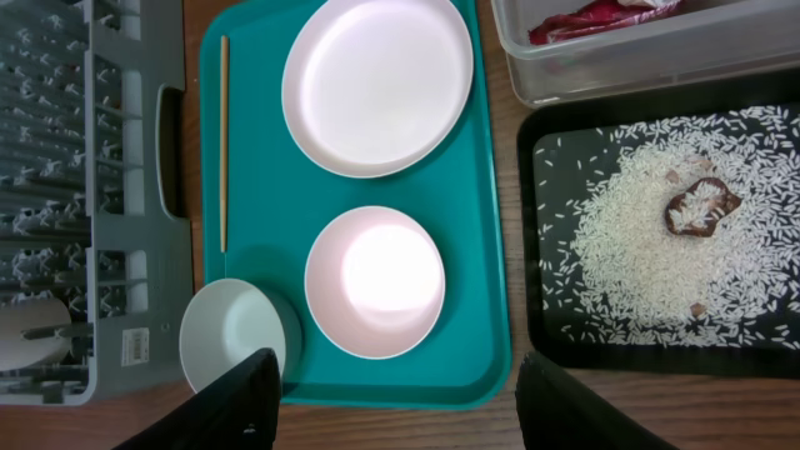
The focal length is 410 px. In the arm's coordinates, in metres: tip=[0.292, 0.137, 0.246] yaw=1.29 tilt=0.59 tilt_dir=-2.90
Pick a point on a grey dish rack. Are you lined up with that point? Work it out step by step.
Grey dish rack: at (95, 243)
Going straight down, the gripper lands at: (495, 288)
Error right in the picture ≈ -0.338 m
Error up in the picture ≈ 0.036 m
Picture right, in the arm's axes = (cos(yaw), sin(yaw)) = (cos(1.29), sin(1.29)) = (0.277, 0.961)
Picture up, in the arm's axes = (-sin(yaw), cos(yaw)) = (-0.961, 0.277)
Move = error right × picture right + error up × picture up = -0.338 × (0.277, 0.961) + 0.036 × (-0.961, 0.277) = (-0.128, -0.315) m
New position = tip + move = (0.292, 0.137) + (-0.128, -0.315) = (0.164, -0.178) m
Distance to move = √((-0.128)² + (-0.315)²) = 0.340 m
Lined up (within 0.02 m)? 0.340 ≥ 0.02, so no
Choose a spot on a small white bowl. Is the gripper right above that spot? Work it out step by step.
Small white bowl: at (373, 264)
Going straight down, the gripper lands at: (495, 288)
Error right in the picture ≈ -0.104 m
Error up in the picture ≈ 0.019 m
Picture right, in the arm's axes = (cos(yaw), sin(yaw)) = (cos(1.29), sin(1.29)) = (0.277, 0.961)
Picture up, in the arm's axes = (-sin(yaw), cos(yaw)) = (-0.961, 0.277)
Move = error right × picture right + error up × picture up = -0.104 × (0.277, 0.961) + 0.019 × (-0.961, 0.277) = (-0.047, -0.095) m
New position = tip + move = (0.292, 0.137) + (-0.047, -0.095) = (0.245, 0.042) m
Distance to move = √((-0.047)² + (-0.095)²) = 0.106 m
Lined up (within 0.02 m)? 0.106 ≥ 0.02, so no
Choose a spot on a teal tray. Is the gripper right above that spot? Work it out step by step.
Teal tray: at (288, 198)
Going straight down, the gripper lands at: (495, 288)
Error right in the picture ≈ -0.204 m
Error up in the picture ≈ 0.084 m
Picture right, in the arm's axes = (cos(yaw), sin(yaw)) = (cos(1.29), sin(1.29)) = (0.277, 0.961)
Picture up, in the arm's axes = (-sin(yaw), cos(yaw)) = (-0.961, 0.277)
Move = error right × picture right + error up × picture up = -0.204 × (0.277, 0.961) + 0.084 × (-0.961, 0.277) = (-0.137, -0.173) m
New position = tip + move = (0.292, 0.137) + (-0.137, -0.173) = (0.155, -0.036) m
Distance to move = √((-0.137)² + (-0.173)²) = 0.221 m
Lined up (within 0.02 m)? 0.221 ≥ 0.02, so no
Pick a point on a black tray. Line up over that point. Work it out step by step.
Black tray: at (709, 98)
Going straight down, the gripper lands at: (495, 288)
Error right in the picture ≈ 0.152 m
Error up in the picture ≈ 0.141 m
Picture right, in the arm's axes = (cos(yaw), sin(yaw)) = (cos(1.29), sin(1.29)) = (0.277, 0.961)
Picture up, in the arm's axes = (-sin(yaw), cos(yaw)) = (-0.961, 0.277)
Move = error right × picture right + error up × picture up = 0.152 × (0.277, 0.961) + 0.141 × (-0.961, 0.277) = (-0.093, 0.185) m
New position = tip + move = (0.292, 0.137) + (-0.093, 0.185) = (0.199, 0.322) m
Distance to move = √((-0.093)² + 0.185²) = 0.207 m
Already lined up (within 0.02 m)? 0.207 ≥ 0.02, so no
